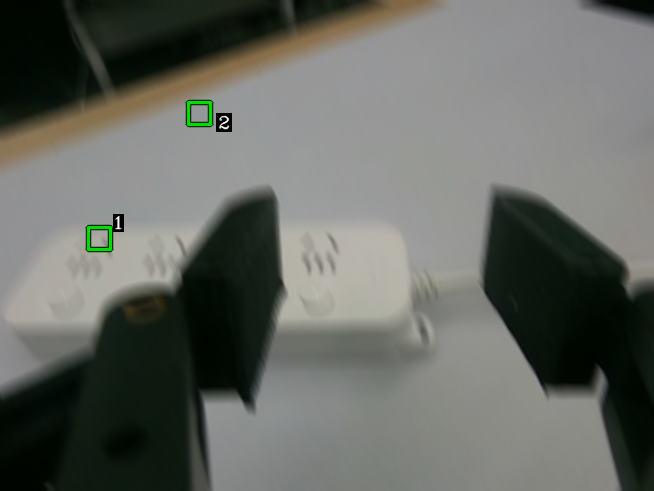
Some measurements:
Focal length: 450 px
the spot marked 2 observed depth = 41.3 cm.
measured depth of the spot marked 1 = 26.1 cm.
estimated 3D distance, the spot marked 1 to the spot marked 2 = 19.3 cm.
